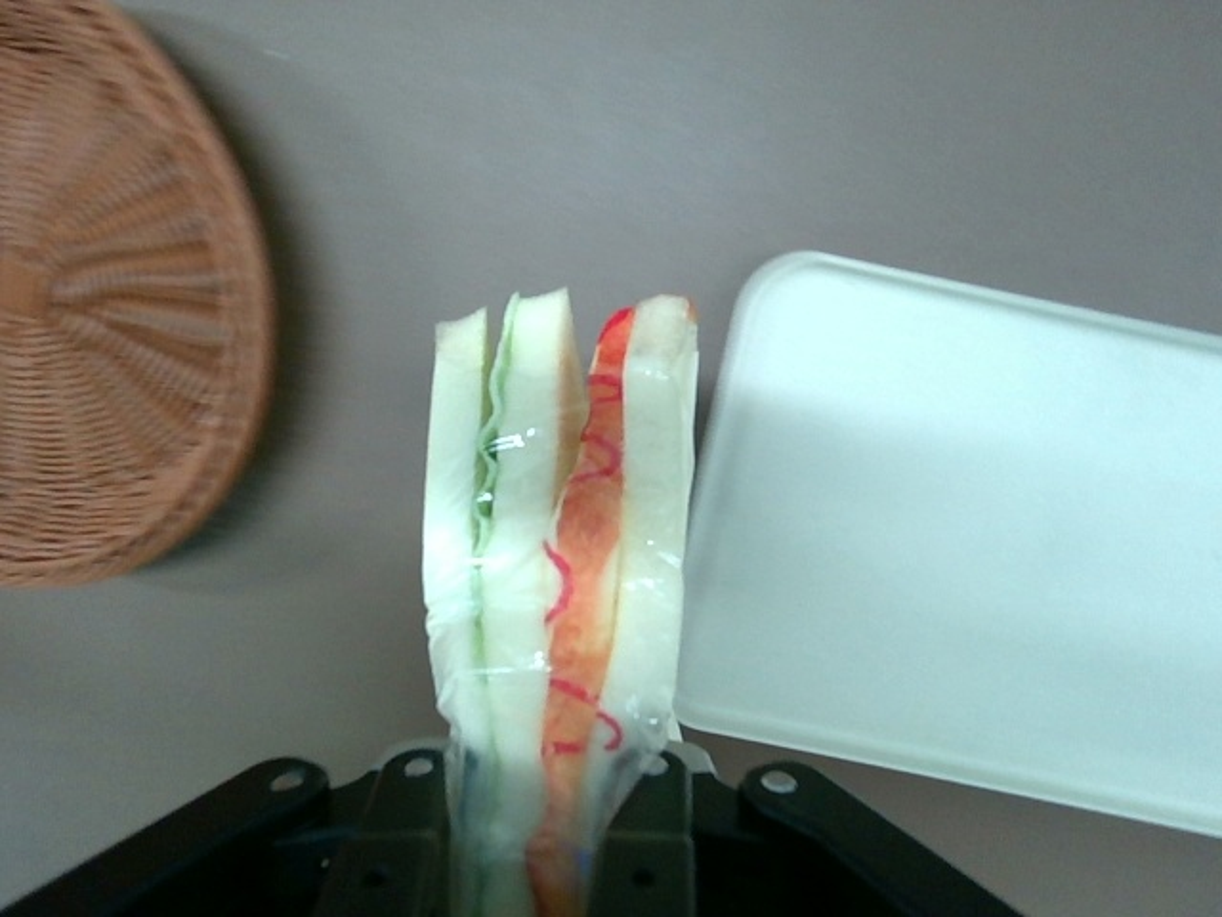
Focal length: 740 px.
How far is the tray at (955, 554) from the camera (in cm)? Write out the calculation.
Actual size ≈ 27.1 cm
Edges: (934, 775), (1034, 298)
Size in pixels = √((1034 − 934)² + (775 − 298)²) = 487 px
Distance from the camera = focal length × actual size ÷ size in pixels = 740 × 27.1 ÷ 487 = 41.2 cm
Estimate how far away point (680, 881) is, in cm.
8.4
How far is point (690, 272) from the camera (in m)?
0.36
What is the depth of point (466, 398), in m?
0.13
